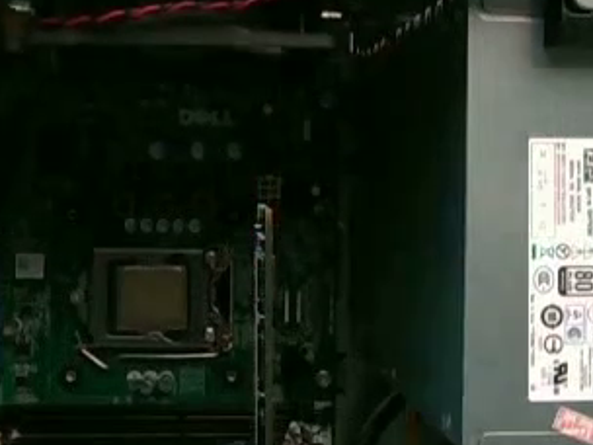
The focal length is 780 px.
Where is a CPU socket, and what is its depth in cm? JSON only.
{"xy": [147, 307], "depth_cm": 35.6}
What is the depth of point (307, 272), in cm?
36.6
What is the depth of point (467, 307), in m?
0.226
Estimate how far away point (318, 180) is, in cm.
36.7
